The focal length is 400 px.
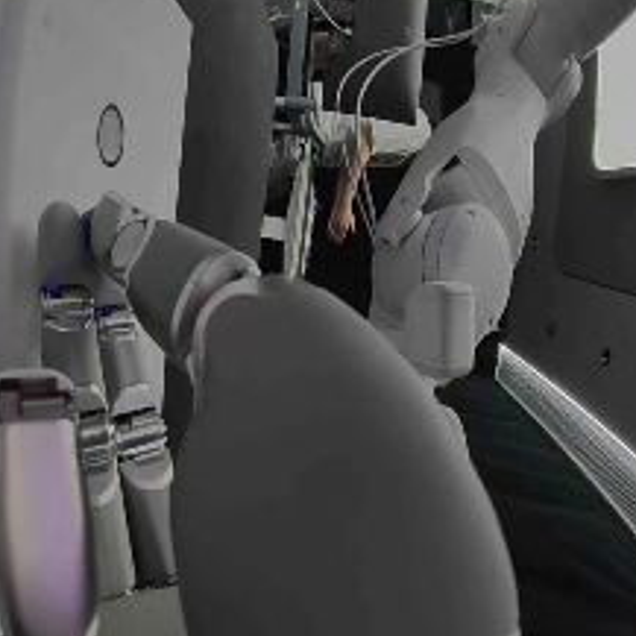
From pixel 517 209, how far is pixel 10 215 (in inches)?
13.72

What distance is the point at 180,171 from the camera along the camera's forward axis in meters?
0.271

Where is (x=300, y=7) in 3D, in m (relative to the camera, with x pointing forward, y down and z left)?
(1.251, -0.869, 0.013)

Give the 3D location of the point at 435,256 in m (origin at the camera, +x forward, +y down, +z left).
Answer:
(0.277, -0.034, -0.083)

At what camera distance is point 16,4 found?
8.5 cm

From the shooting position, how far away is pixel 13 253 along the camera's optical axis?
98 mm

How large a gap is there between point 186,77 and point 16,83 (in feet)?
0.561

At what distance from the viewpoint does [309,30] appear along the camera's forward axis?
1.355m

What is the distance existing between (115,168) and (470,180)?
0.269 m

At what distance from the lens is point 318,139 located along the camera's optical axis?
1476 mm

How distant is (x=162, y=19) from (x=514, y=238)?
11.62 inches

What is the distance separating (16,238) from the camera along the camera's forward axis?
9.9cm

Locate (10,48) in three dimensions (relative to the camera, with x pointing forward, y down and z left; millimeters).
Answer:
(86, -71, 89)

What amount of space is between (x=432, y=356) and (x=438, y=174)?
13.7 centimetres

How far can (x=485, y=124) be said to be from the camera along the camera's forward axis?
34.4 centimetres

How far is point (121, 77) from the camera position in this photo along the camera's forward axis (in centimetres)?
15.6

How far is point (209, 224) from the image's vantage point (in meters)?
0.365
